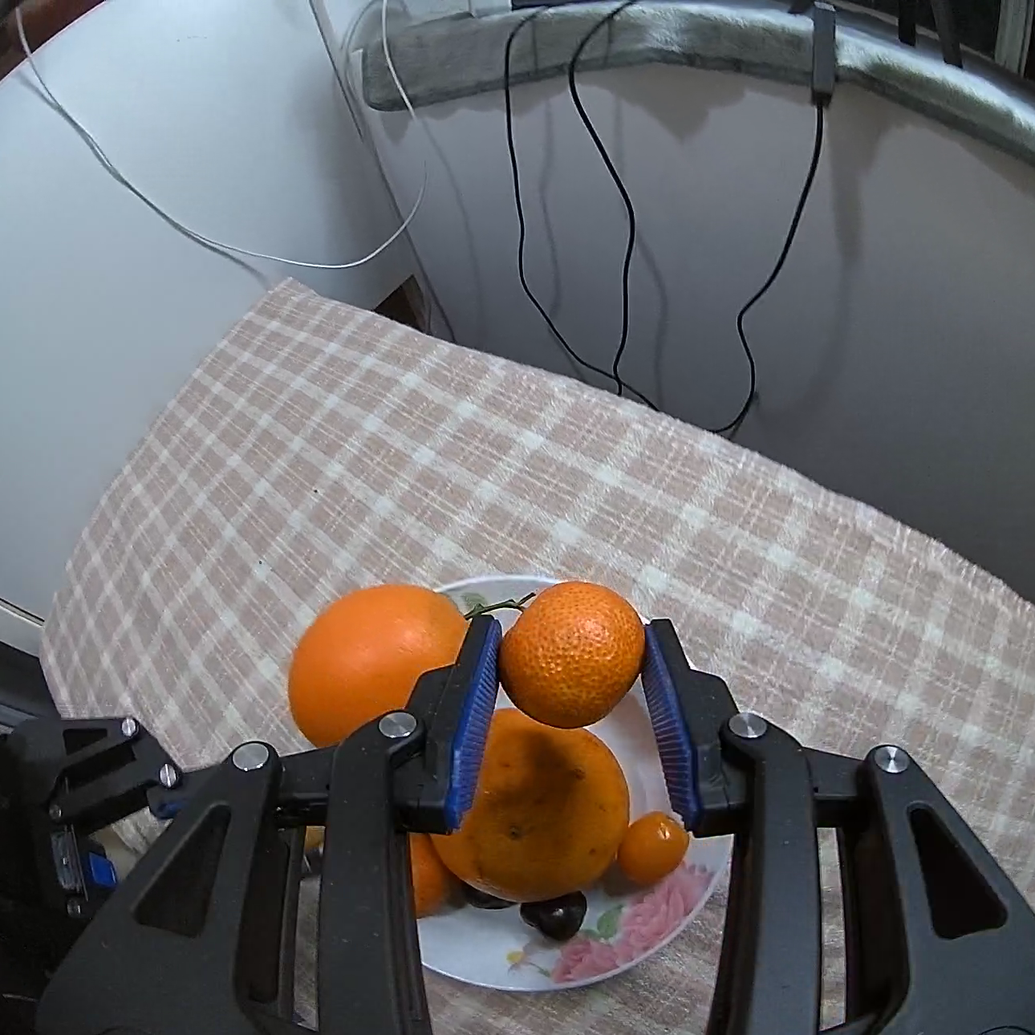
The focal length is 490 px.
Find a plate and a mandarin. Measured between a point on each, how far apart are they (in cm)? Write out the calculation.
Plate: at (667, 923), depth ~ 13.0 cm
Mandarin: at (572, 664), depth ~ 10.4 cm
Gap in the image plane ~ 12.5 cm
Depth gap = 13.0 - 10.4 = 2.6 cm
Distance = sqrt(gap in the image plane**2 + depth gap**2) = sqrt(12.5**2 + 2.6**2) = 12.8 cm
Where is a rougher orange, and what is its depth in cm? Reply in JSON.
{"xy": [538, 819], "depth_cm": 13.1}
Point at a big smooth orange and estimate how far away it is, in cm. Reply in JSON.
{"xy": [370, 667], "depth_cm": 14.1}
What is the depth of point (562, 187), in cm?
36.5
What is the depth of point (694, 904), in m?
0.13
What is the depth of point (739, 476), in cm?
24.5
